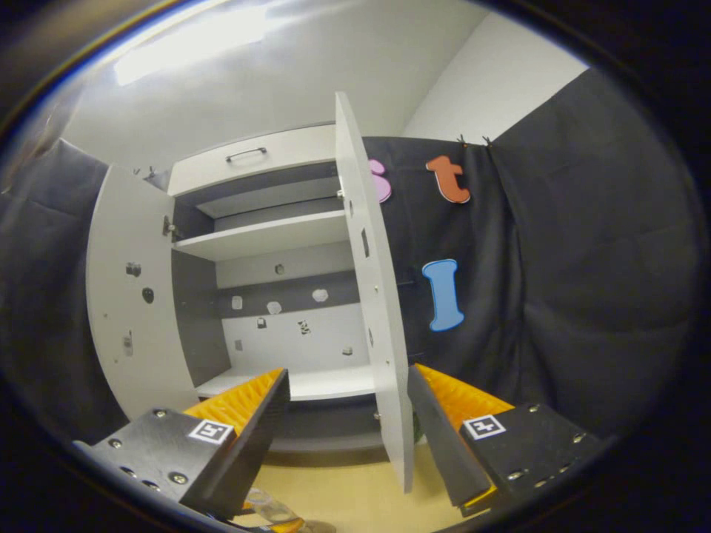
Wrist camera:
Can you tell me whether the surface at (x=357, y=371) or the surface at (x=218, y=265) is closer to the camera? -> surface at (x=357, y=371)
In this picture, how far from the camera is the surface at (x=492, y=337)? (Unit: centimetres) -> 86.3
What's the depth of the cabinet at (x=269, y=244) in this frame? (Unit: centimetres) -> 66.3
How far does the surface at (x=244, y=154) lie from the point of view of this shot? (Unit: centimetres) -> 52.8
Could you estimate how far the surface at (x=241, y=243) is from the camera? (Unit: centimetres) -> 59.6
